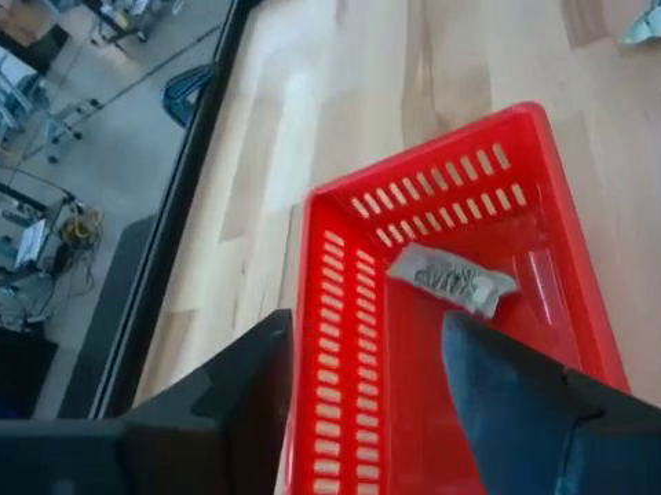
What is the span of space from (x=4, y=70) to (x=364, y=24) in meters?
4.434

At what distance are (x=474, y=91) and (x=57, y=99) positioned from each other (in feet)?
15.996

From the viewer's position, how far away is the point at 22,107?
11.956ft

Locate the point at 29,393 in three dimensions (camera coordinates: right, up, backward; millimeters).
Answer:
(-1464, -714, -2136)

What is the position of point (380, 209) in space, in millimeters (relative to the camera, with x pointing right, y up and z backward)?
(25, 19, -222)

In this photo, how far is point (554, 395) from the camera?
0.211 ft

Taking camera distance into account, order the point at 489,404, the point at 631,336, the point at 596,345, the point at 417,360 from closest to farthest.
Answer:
the point at 489,404, the point at 596,345, the point at 631,336, the point at 417,360

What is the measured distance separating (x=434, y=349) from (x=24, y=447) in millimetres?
190

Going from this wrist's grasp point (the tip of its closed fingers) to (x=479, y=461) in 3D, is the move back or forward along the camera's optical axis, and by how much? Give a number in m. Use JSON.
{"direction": "back", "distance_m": 0.023}

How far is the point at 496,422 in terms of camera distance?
78 millimetres

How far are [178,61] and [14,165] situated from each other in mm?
1541

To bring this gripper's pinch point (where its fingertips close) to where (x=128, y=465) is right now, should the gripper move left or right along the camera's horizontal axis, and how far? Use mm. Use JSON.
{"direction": "left", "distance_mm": 26}

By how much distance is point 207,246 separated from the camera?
0.360 m

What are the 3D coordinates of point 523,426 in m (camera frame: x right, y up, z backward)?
(0.031, -0.028, -0.070)

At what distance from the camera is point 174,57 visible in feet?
10.502

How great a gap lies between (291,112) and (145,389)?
0.248 m

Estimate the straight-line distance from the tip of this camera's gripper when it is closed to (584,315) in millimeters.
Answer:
74

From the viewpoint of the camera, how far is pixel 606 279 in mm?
180

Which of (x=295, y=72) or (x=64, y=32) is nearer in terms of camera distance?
(x=295, y=72)

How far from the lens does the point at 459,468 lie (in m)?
0.177

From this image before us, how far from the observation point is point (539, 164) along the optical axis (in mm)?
174

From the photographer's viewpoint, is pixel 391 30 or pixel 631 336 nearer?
pixel 631 336

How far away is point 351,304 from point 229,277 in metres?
0.139

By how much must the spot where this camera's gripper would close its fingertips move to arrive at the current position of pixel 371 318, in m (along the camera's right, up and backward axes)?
(0.011, -0.015, -0.114)

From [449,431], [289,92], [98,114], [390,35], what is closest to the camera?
[449,431]

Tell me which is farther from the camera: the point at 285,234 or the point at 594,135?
the point at 285,234

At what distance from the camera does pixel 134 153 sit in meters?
2.858
